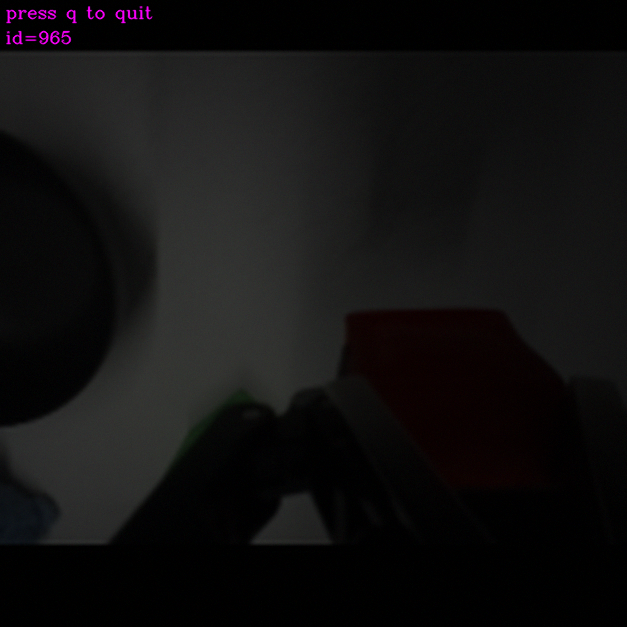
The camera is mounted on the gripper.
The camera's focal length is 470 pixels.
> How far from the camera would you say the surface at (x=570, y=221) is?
28.9 centimetres
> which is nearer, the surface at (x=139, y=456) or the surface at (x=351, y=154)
the surface at (x=351, y=154)
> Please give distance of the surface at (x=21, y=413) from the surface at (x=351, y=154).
24.6 centimetres
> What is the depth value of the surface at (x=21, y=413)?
28.3 centimetres
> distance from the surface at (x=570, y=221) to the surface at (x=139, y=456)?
33.7 centimetres
